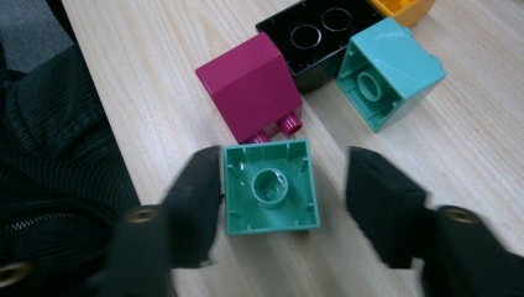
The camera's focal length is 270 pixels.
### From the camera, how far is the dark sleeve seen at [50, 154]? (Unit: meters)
0.164 meters

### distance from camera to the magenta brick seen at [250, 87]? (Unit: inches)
4.0 inches

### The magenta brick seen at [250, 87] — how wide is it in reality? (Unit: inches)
1.2 inches

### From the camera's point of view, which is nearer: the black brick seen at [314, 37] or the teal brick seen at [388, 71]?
The teal brick

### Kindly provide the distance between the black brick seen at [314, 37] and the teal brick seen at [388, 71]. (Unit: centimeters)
3.6 centimeters

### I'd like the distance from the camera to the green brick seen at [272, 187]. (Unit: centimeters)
10.4 centimeters

